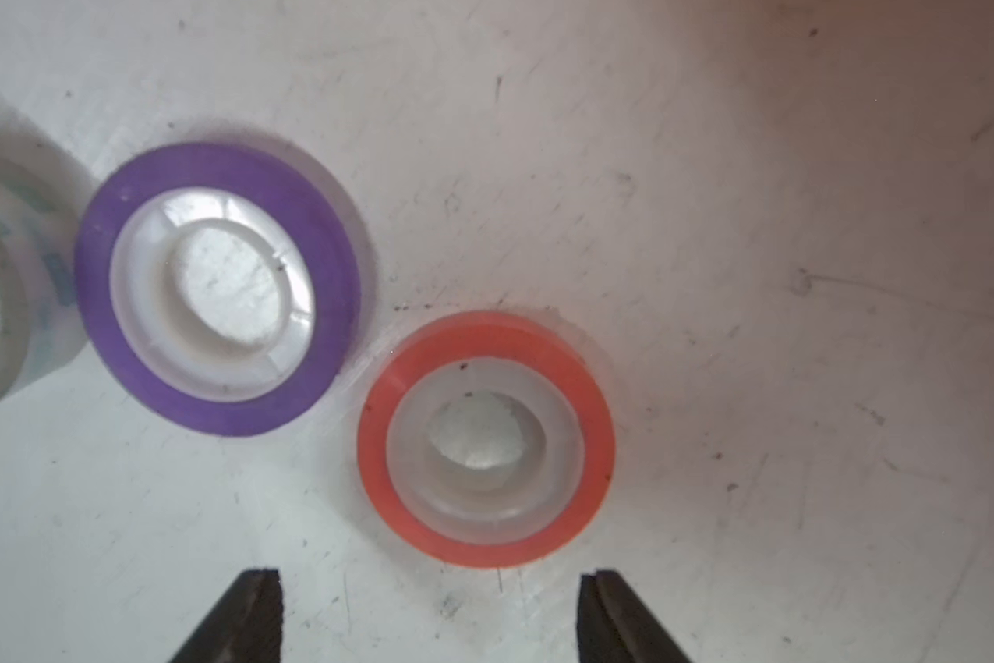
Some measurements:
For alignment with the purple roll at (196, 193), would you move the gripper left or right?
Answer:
left
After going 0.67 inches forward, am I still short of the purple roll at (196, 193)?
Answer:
yep
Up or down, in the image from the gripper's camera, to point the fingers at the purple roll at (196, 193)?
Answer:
up
